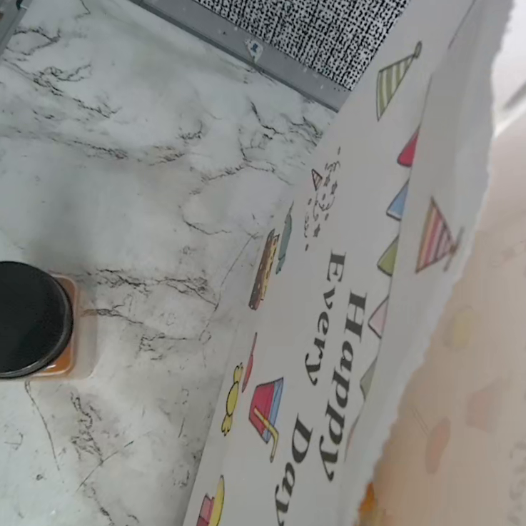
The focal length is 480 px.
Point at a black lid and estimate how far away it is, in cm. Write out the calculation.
Location: (8, 310)
Endpoints: (6, 261), (6, 377)
Size in the image = 377 - 261 = 116 px
Real size ≈ 4.2 cm
Depth = focal length · real size / size in the image = 480 · 4.2 / 116 = 17.4 cm
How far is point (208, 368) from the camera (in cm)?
30.7
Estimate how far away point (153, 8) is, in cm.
35.7
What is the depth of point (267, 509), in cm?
13.8
